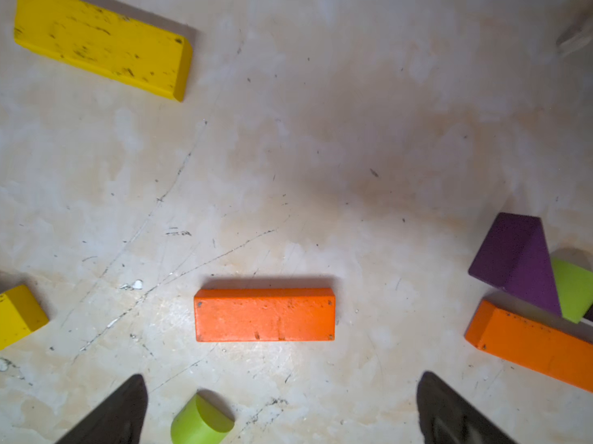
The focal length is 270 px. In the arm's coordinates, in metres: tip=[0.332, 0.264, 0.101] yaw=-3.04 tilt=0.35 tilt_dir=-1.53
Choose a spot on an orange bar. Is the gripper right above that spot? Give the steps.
Orange bar: at (236, 315)
Spot straight below the gripper: (272, 309)
Error right in the picture ≈ -0.022 m
Error up in the picture ≈ -0.004 m
Picture right, in the arm's axes = (cos(yaw), sin(yaw)) = (cos(-3.04), sin(-3.04)) = (-0.995, -0.101)
Picture up, in the arm's axes = (-sin(yaw), cos(yaw)) = (0.101, -0.995)
Move = error right × picture right + error up × picture up = -0.022 × (-0.995, -0.101) + (-0.004) × (0.101, -0.995) = (0.021, 0.006) m
New position = tip + move = (0.332, 0.264) + (0.021, 0.006) = (0.353, 0.270) m
Distance to move = √(0.021² + 0.006²) = 0.022 m
Lined up (within 0.02 m)? 0.022 ≥ 0.02, so no
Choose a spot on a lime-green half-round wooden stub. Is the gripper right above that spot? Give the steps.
Lime-green half-round wooden stub: at (201, 426)
Spot straight below the gripper: (272, 309)
Error right in the picture ≈ -0.047 m
Error up in the picture ≈ -0.079 m
Picture right, in the arm's axes = (cos(yaw), sin(yaw)) = (cos(-3.04), sin(-3.04)) = (-0.995, -0.101)
Picture up, in the arm's axes = (-sin(yaw), cos(yaw)) = (0.101, -0.995)
Move = error right × picture right + error up × picture up = -0.047 × (-0.995, -0.101) + (-0.079) × (0.101, -0.995) = (0.039, 0.083) m
New position = tip + move = (0.332, 0.264) + (0.039, 0.083) = (0.371, 0.347) m
Distance to move = √(0.039² + 0.083²) = 0.092 m
Lined up (within 0.02 m)? 0.092 ≥ 0.02, so no
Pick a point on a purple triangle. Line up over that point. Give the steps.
Purple triangle: at (511, 265)
Spot straight below the gripper: (272, 309)
Error right in the picture ≈ 0.142 m
Error up in the picture ≈ 0.031 m
Picture right, in the arm's axes = (cos(yaw), sin(yaw)) = (cos(-3.04), sin(-3.04)) = (-0.995, -0.101)
Picture up, in the arm's axes = (-sin(yaw), cos(yaw)) = (0.101, -0.995)
Move = error right × picture right + error up × picture up = 0.142 × (-0.995, -0.101) + 0.031 × (0.101, -0.995) = (-0.138, -0.045) m
New position = tip + move = (0.332, 0.264) + (-0.138, -0.045) = (0.194, 0.219) m
Distance to move = √((-0.138)² + (-0.045)²) = 0.145 m
Already lined up (within 0.02 m)? 0.145 ≥ 0.02, so no
